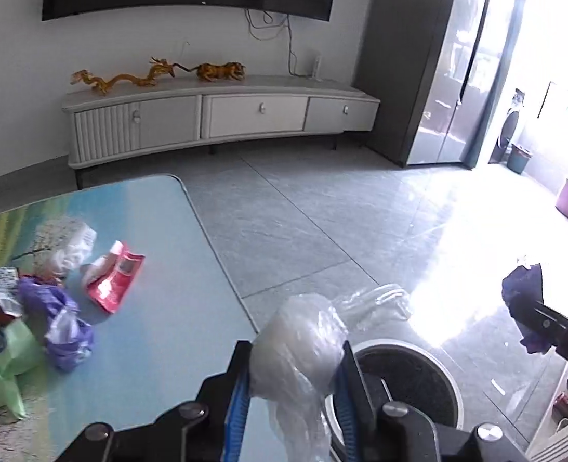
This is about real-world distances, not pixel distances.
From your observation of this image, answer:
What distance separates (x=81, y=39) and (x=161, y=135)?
2.197ft

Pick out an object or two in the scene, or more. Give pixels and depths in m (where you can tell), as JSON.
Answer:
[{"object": "crumpled clear plastic bag", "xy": [298, 373]}, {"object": "round trash bin", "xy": [407, 384], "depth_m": 0.522}]

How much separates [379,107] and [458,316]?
1.55m

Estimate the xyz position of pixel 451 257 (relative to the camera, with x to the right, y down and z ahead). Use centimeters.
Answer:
(73.4, 10.3, 126.3)

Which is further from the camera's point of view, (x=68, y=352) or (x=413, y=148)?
(x=413, y=148)

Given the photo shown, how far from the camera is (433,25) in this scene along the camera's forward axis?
1.47m

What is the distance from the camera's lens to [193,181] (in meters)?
1.43

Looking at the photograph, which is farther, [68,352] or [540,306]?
[68,352]

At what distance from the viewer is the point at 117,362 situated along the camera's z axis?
0.739 feet

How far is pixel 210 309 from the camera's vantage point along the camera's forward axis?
289 millimetres

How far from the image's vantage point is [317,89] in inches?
67.03

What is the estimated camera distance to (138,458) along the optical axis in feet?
0.18

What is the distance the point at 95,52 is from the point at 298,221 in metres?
1.26

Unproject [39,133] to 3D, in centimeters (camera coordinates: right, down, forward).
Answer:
(-122.1, -52.5, 120.0)

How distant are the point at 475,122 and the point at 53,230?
8.988 ft

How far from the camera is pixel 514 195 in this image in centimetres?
219.1

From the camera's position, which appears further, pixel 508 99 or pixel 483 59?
pixel 508 99

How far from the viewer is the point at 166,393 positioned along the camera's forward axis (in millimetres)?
214
